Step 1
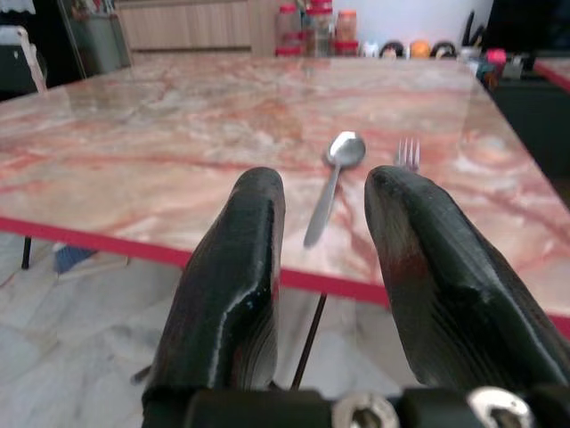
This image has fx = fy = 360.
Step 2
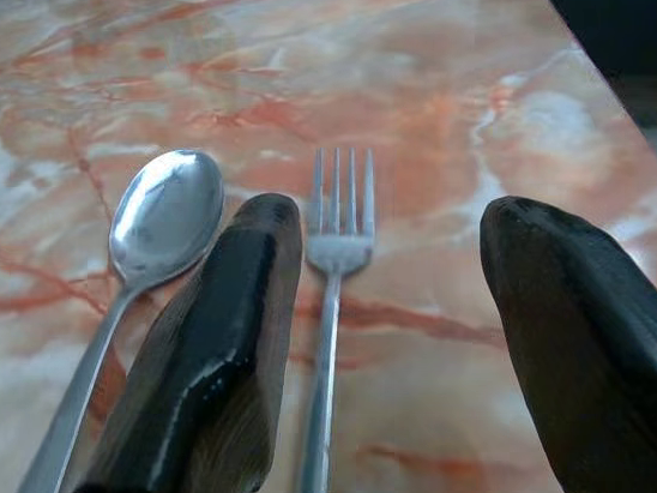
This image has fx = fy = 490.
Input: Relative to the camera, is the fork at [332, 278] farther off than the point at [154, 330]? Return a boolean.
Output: true
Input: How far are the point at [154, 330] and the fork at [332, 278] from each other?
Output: 8.5cm
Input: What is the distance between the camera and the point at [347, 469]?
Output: 11.2cm
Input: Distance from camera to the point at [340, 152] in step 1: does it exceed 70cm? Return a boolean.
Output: false
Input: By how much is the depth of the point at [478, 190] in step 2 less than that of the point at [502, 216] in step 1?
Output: 10.8cm
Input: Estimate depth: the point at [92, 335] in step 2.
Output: 14.3cm
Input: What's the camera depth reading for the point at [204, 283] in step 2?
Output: 6.6cm
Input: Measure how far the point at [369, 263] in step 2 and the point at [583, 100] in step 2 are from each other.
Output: 14.5cm
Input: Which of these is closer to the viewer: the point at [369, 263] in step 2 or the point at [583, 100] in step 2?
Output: the point at [369, 263] in step 2
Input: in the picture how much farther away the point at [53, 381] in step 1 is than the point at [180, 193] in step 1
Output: 58.4cm
